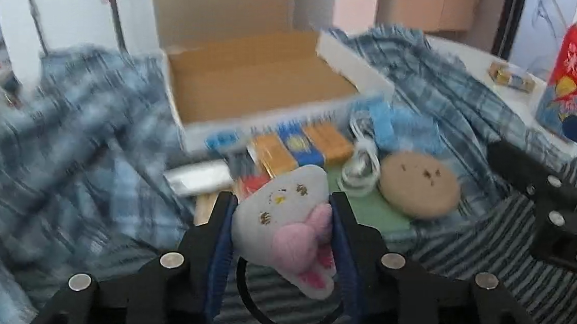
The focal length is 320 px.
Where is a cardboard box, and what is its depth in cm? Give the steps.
Position in the image: (232, 90)
Edges: (172, 108), (367, 64)
Span in the image = √((367 − 172)² + (108 − 64)²) = 200 px
True span ≈ 25.6 cm
Depth = focal length × true span ÷ span in the image = 320 × 25.6 ÷ 200 = 41.0 cm
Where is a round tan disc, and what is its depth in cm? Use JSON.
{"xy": [415, 183], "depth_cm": 25.7}
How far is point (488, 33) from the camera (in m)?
1.773
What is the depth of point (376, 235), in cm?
8.6
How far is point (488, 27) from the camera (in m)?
1.758
